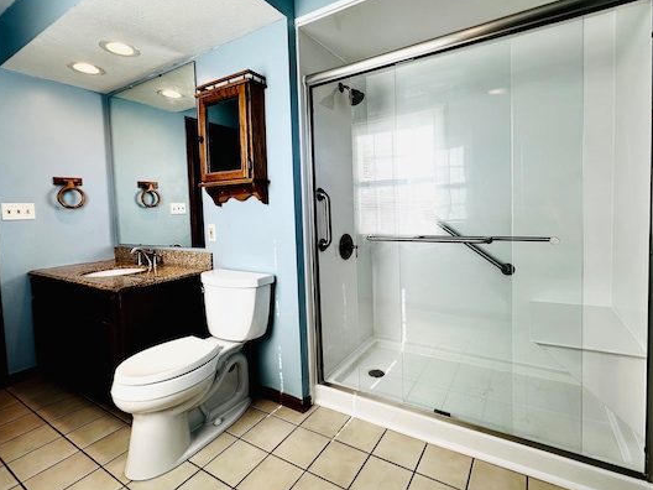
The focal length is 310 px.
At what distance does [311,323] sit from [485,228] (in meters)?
1.27

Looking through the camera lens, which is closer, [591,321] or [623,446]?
[623,446]

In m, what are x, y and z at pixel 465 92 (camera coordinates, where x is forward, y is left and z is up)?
(1.86, -0.92, 1.00)

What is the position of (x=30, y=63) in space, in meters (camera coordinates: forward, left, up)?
(2.09, 1.91, 1.19)

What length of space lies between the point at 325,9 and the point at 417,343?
2.20 metres

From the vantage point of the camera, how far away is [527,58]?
1.65 m

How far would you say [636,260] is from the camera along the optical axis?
1368 millimetres

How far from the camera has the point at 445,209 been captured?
203 cm

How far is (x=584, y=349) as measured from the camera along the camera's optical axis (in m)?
1.45

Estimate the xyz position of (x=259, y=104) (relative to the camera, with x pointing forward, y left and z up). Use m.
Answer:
(1.69, 0.36, 0.79)

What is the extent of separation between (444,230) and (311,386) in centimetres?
131

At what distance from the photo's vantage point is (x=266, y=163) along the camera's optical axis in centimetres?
176

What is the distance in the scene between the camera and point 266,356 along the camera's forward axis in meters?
1.95

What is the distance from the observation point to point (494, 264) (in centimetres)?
194

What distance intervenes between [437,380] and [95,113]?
324cm

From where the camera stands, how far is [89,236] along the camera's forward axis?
2.60 m

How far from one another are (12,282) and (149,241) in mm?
820

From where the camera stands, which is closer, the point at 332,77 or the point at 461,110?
the point at 332,77

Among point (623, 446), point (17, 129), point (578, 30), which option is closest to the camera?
point (623, 446)

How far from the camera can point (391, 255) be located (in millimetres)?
2304

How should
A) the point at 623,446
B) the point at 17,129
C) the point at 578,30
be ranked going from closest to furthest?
the point at 623,446 < the point at 578,30 < the point at 17,129

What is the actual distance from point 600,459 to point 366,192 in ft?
5.74
